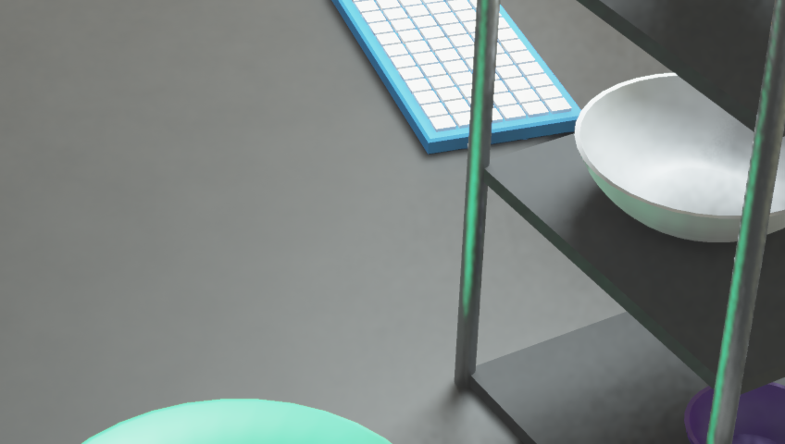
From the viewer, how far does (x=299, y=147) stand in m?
1.52

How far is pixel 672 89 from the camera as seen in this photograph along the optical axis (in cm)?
121.0

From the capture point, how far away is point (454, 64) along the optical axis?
1.60 meters

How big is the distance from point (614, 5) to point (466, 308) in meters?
0.28

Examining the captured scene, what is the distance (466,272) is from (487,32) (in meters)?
0.17

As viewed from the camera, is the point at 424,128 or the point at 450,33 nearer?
the point at 424,128

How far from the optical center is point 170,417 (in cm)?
123.2

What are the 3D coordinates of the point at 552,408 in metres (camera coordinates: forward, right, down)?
(1.265, 0.101, 0.118)

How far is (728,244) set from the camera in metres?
1.14

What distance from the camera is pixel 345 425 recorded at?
122.9cm

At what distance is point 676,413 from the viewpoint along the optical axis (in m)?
1.26

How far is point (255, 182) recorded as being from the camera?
1483mm

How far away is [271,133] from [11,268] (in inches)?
9.84

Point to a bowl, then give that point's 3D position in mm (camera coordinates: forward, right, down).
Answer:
(672, 158), at (1204, 168, -38)

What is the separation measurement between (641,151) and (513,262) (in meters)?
0.23

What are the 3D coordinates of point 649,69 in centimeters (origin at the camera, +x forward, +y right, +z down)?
(163.5, 21.0, -12.4)

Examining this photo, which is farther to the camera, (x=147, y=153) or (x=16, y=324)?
(x=147, y=153)

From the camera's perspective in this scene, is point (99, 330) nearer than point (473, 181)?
No
